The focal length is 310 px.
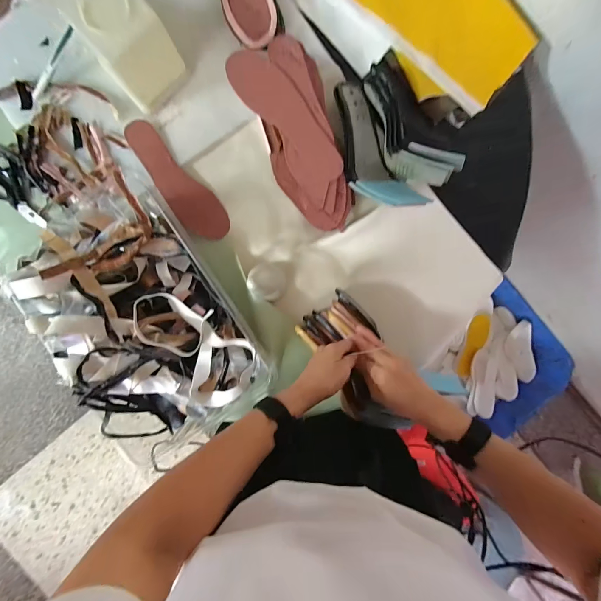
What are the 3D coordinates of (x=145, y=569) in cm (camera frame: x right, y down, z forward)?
(-11.6, 20.1, 22.9)

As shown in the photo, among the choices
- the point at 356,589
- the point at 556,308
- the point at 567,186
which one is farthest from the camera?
the point at 556,308

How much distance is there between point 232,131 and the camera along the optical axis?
0.527 m

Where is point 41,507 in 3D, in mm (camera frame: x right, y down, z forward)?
(-1036, 827, 1229)

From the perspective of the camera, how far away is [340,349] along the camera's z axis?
439 millimetres

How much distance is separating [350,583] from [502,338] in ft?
3.851

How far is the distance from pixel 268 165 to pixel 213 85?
0.156 meters

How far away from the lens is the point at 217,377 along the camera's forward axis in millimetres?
489

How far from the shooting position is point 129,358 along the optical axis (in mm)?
459

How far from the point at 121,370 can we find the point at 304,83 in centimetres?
52.3

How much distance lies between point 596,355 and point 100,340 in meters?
1.342

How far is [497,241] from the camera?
1.773ft

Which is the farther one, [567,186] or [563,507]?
[567,186]

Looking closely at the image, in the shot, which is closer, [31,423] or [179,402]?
[179,402]

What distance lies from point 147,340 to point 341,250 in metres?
0.339

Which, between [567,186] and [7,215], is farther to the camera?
[567,186]

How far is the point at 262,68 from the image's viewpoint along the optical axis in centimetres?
47.2

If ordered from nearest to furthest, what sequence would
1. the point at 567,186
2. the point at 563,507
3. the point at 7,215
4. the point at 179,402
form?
the point at 563,507, the point at 179,402, the point at 7,215, the point at 567,186

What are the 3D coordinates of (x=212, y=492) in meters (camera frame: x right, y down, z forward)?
(-0.084, 0.181, 0.291)

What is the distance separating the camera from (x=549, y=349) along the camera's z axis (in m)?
1.080

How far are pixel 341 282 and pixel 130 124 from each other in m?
0.447

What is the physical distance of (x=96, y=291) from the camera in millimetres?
448

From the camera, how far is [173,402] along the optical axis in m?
0.489
